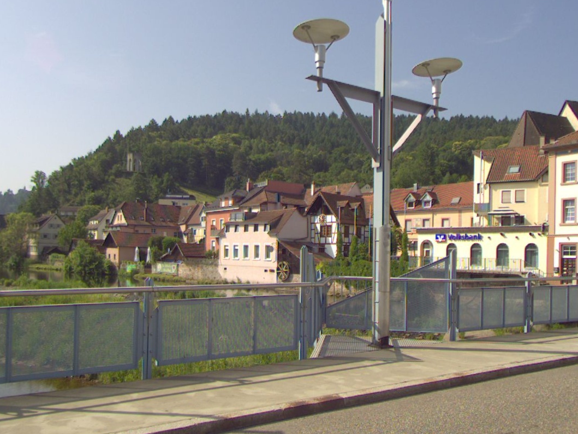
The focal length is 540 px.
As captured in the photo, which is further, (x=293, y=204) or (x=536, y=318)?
(x=293, y=204)

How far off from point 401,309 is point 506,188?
191ft

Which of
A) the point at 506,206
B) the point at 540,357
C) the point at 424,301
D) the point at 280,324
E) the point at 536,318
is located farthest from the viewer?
the point at 506,206

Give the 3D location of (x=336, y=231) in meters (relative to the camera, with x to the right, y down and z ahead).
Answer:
(5.60, 1.71, 64.77)

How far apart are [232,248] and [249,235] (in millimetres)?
4366

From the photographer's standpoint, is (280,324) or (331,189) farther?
(331,189)

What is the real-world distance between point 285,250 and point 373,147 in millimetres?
61503

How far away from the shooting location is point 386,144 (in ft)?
28.0

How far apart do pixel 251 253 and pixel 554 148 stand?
1578 inches

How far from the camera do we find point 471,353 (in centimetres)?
749

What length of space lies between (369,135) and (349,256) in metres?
54.9

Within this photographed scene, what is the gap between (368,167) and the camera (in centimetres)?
843

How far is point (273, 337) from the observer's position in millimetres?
6934

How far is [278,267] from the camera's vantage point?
70.6 meters

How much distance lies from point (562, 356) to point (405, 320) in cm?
236

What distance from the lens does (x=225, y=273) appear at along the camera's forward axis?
7830 centimetres

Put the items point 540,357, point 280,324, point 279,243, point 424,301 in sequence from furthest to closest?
point 279,243 > point 424,301 > point 540,357 > point 280,324

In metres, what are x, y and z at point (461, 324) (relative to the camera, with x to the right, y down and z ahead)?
(2.95, 1.79, 9.44)

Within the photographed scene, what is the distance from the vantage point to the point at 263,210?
77246mm

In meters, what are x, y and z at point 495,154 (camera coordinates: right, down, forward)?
(24.60, -7.05, 67.04)

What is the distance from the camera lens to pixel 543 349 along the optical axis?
806 centimetres

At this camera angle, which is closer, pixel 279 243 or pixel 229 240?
pixel 279 243

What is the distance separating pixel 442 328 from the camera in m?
9.17
